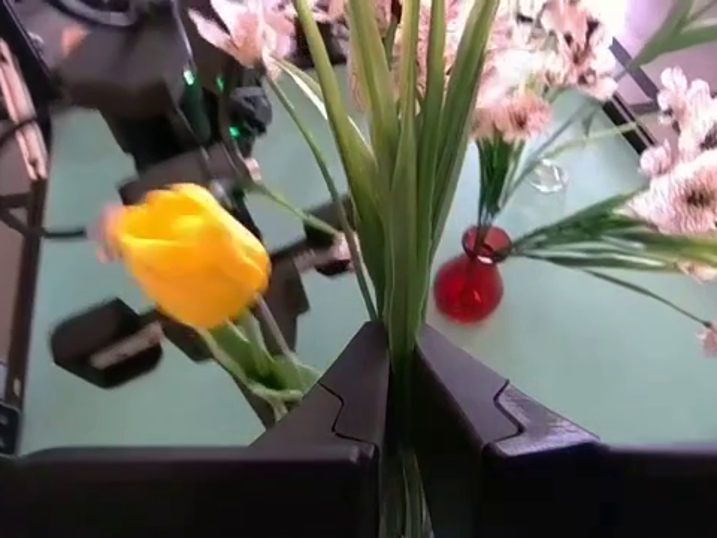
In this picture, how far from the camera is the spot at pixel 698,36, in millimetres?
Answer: Roughly 401 mm.
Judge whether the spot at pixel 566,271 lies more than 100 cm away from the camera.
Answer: No
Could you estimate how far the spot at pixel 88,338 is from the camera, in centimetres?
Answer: It's about 25.1 cm away.
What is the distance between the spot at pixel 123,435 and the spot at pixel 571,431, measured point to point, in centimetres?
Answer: Roughly 45.2 cm.
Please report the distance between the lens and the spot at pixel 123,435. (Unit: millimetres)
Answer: Roughly 427 mm from the viewpoint.
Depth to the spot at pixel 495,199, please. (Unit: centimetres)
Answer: The depth is 36.8 cm.
